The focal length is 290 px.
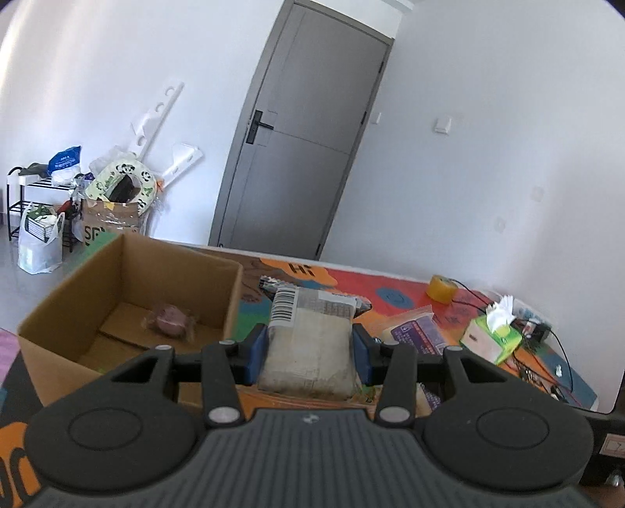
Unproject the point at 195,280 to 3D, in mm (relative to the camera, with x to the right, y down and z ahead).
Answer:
(-137, 24, 328)

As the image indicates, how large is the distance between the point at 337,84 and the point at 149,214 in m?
1.573

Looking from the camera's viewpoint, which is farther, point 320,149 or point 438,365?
point 320,149

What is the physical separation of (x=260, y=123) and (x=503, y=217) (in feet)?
5.146

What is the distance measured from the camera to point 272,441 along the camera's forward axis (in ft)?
0.166

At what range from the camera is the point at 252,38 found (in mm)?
1476

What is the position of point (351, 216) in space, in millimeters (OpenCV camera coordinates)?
(296, -308, 2018)

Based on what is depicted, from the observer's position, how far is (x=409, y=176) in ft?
4.933

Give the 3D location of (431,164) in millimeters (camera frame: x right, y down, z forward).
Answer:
(630, -496, 1348)

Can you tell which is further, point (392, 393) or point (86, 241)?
point (86, 241)

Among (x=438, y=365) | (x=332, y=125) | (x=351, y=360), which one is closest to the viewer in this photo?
(x=438, y=365)

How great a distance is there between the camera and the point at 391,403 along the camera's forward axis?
64mm

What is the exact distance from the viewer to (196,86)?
1.523 meters

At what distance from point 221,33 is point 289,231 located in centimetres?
155.6

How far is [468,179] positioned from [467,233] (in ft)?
0.810

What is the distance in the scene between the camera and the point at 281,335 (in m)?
0.130

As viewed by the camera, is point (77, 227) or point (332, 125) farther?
point (332, 125)

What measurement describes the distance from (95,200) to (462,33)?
7.565 ft

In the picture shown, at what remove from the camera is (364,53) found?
1732 millimetres

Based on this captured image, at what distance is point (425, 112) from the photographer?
1.400m

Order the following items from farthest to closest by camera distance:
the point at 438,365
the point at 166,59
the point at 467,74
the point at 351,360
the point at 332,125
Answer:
the point at 332,125, the point at 166,59, the point at 467,74, the point at 351,360, the point at 438,365

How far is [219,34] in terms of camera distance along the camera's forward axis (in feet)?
4.574

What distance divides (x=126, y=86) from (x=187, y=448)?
6.873ft
